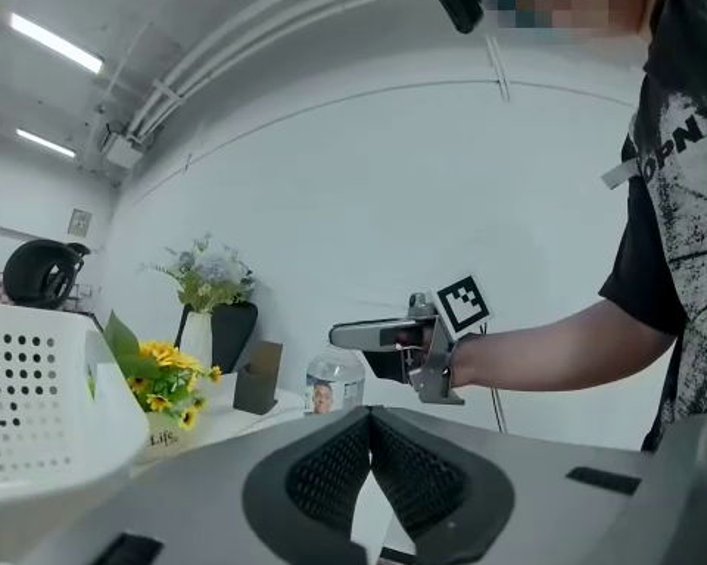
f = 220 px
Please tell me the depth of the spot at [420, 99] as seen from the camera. 88 centimeters
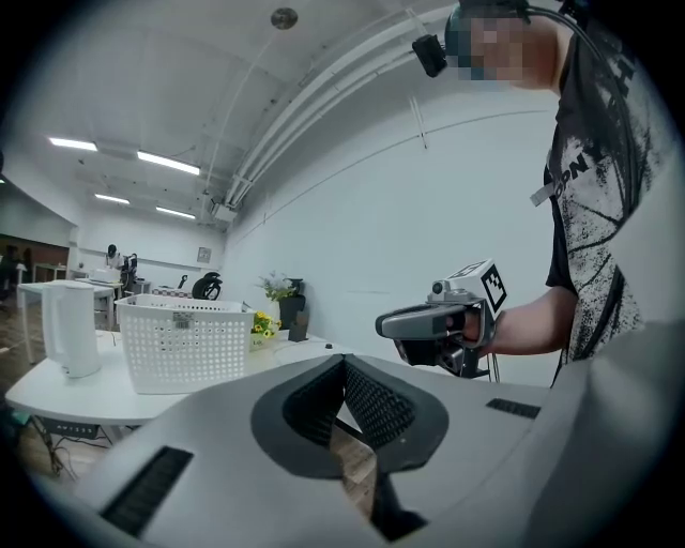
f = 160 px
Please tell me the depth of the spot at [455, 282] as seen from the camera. 20 centimeters
